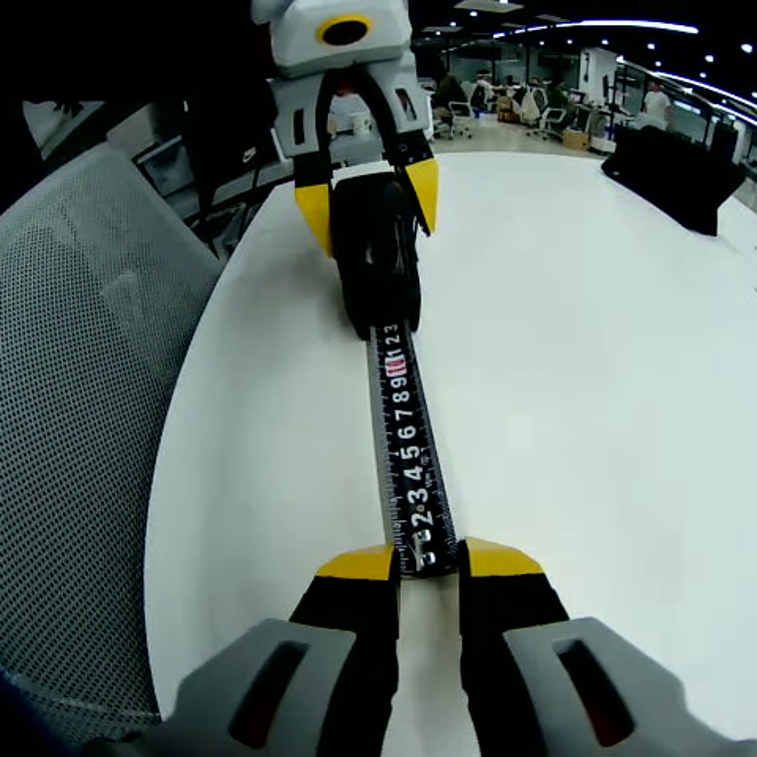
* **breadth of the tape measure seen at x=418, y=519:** 24 mm
